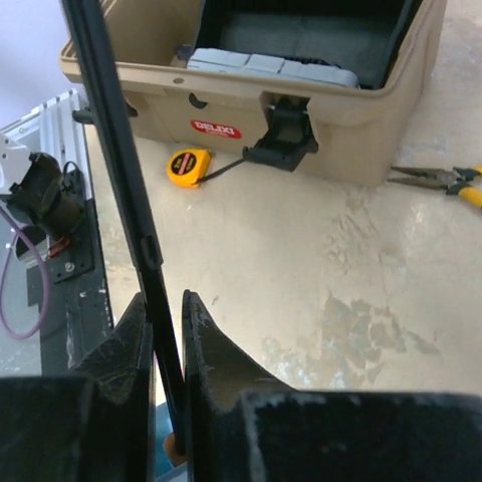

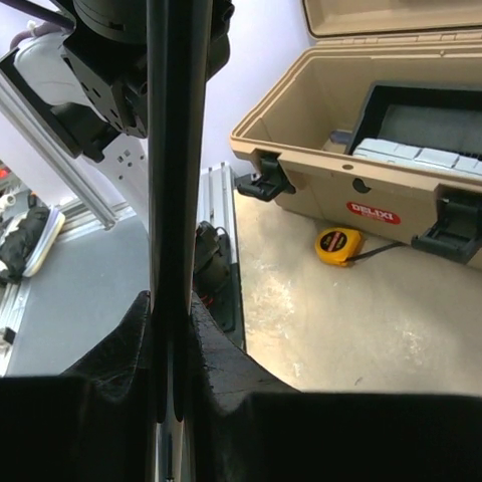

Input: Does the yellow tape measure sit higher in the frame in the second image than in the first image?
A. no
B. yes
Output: A. no
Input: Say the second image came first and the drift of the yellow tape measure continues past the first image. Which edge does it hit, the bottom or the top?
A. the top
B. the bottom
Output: A. the top
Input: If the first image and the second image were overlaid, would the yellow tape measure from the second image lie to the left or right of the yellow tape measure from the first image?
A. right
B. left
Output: A. right
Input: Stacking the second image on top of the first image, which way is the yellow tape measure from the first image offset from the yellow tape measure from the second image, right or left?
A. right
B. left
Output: B. left
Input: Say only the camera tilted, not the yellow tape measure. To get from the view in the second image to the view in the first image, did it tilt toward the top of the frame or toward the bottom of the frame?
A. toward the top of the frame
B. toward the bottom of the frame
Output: B. toward the bottom of the frame
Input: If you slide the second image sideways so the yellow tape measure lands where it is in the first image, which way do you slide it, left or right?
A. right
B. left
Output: B. left
